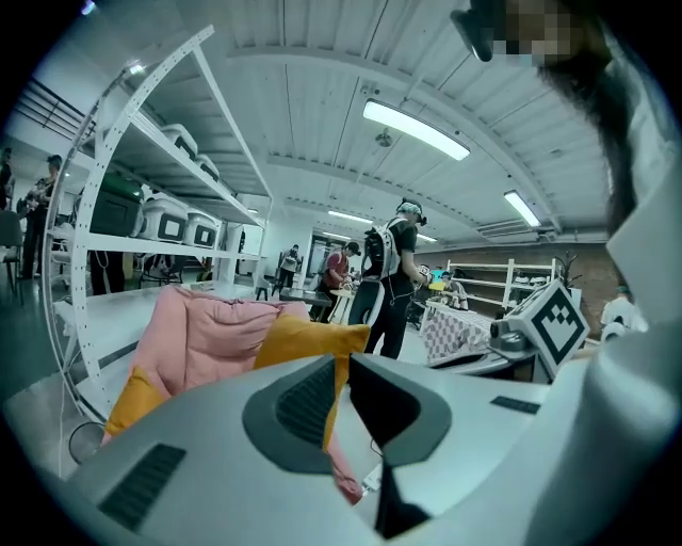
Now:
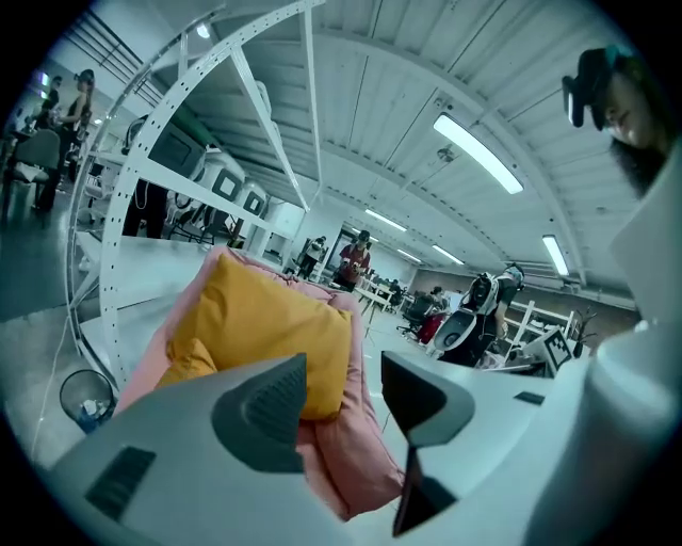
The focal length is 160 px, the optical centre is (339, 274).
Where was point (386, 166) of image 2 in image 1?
[335, 165]
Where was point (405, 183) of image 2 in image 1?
[357, 177]
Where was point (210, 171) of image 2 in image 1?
[152, 219]
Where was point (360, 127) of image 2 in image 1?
[299, 134]
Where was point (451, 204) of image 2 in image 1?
[407, 186]
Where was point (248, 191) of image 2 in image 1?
[195, 226]
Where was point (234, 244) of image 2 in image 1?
[204, 276]
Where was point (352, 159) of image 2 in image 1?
[301, 166]
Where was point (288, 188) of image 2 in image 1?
[236, 211]
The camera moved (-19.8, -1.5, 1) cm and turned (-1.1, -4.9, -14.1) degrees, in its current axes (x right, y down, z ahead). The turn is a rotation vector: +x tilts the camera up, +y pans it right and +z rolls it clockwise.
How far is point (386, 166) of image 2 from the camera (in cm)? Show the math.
Match in image 1: (335, 165)
Lens distortion: too large to triangulate
Depth ≈ 244.1 cm
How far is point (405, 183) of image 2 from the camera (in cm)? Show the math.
Match in image 1: (357, 177)
Lens distortion: too large to triangulate
Depth ≈ 245.2 cm
